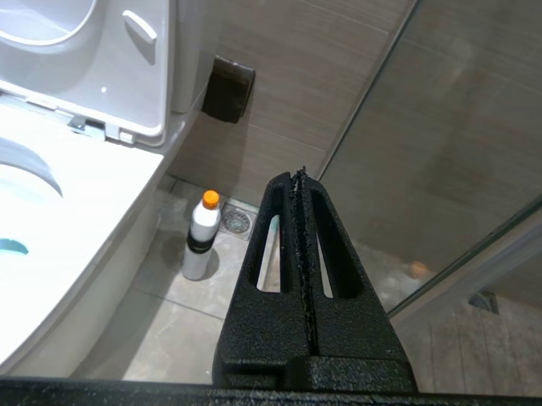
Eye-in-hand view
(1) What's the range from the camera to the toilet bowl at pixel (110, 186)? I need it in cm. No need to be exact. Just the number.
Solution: 50
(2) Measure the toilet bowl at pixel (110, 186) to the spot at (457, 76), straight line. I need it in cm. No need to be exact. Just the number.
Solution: 64
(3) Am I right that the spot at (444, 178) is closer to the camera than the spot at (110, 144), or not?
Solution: no
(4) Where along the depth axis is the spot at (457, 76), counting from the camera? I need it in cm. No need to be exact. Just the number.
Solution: 69
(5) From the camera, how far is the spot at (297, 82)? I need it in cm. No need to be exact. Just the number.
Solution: 77
